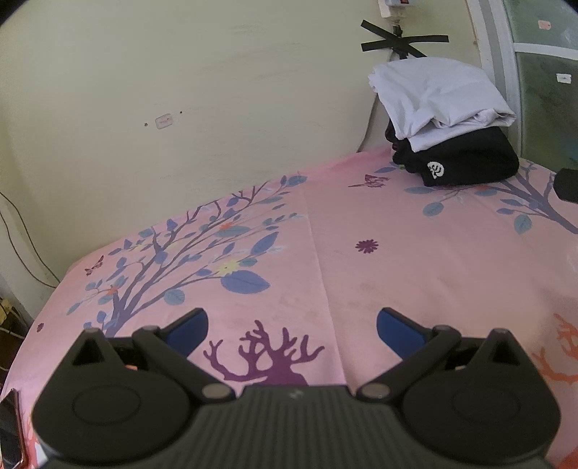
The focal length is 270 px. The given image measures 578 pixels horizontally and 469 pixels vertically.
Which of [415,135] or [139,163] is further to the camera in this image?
[139,163]

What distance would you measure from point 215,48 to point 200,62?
0.04 meters

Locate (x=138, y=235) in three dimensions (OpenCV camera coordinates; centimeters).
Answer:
(-35.7, -3.0, 53.8)

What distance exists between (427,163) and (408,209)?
8.9cm

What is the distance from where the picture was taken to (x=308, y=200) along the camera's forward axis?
1.446ft

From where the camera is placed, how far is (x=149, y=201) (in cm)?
51.3

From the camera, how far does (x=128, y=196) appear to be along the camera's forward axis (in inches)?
19.55

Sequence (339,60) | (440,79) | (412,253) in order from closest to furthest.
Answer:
(412,253) < (440,79) < (339,60)

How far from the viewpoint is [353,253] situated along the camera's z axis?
0.29 m

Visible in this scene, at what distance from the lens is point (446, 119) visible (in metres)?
0.32

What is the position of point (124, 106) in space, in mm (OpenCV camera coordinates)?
(-337, -279, 395)

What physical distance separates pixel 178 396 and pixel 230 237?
36.2 centimetres

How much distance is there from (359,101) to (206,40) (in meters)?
0.32

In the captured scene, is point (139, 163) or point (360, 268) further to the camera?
point (139, 163)

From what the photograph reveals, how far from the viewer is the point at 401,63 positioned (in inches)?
14.33

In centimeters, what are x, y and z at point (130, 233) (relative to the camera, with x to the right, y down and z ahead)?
(-38.2, -3.3, 54.2)

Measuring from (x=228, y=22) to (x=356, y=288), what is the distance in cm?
49.7

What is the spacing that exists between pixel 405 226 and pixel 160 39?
1.737 feet

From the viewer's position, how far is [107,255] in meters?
0.51

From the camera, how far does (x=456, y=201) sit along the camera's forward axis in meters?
0.32

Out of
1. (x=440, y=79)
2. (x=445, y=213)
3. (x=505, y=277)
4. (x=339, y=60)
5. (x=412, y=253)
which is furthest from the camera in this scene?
(x=339, y=60)

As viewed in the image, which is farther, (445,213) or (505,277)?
(445,213)

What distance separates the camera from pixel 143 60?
1.167ft
